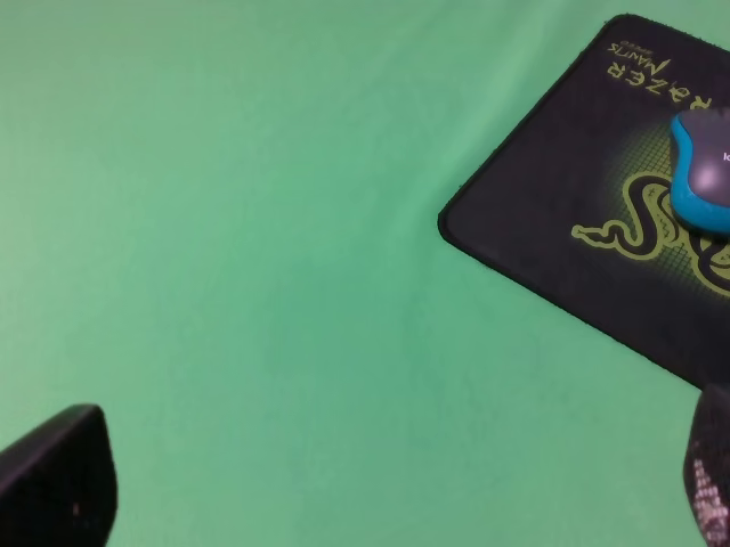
how far away is the mouse from the camera in this shot
I need it in cm.
Approximately 41.9 centimeters.

Left/right offset of the mouse with respect to the end effector, in cm?
19.6 centimeters right, roughly.

